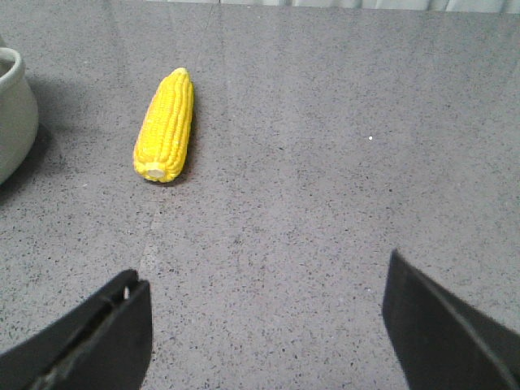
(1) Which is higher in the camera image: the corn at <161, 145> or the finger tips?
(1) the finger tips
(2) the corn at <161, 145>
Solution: (2)
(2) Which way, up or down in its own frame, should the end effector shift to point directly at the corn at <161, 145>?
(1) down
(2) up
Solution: (1)
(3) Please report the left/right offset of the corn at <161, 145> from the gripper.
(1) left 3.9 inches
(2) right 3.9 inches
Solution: (1)
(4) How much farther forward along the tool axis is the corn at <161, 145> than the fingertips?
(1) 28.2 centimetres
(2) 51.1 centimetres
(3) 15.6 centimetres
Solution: (1)
